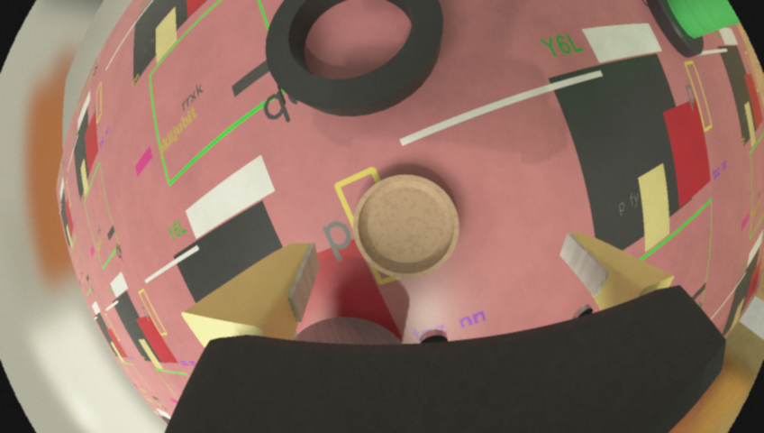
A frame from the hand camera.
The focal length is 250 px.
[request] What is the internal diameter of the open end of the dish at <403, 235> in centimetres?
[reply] around 6 centimetres
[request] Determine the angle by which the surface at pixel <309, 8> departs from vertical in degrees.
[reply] around 0 deg
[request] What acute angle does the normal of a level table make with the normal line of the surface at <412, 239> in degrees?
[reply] around 0 deg
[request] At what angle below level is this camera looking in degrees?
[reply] around 76 deg
